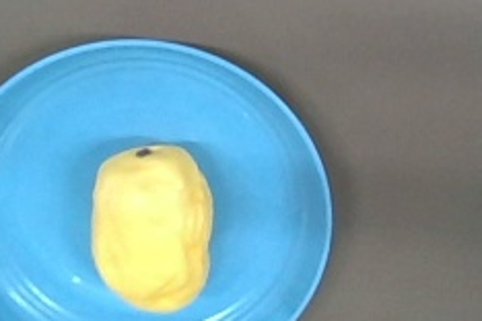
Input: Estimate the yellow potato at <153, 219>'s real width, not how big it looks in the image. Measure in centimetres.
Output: around 5.7 cm
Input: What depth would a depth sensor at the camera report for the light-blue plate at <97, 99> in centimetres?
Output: around 40.7 cm
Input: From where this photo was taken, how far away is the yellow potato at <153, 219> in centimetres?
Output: around 37.9 cm
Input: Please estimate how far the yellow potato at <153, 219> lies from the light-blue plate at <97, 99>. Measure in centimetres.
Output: around 7.1 cm
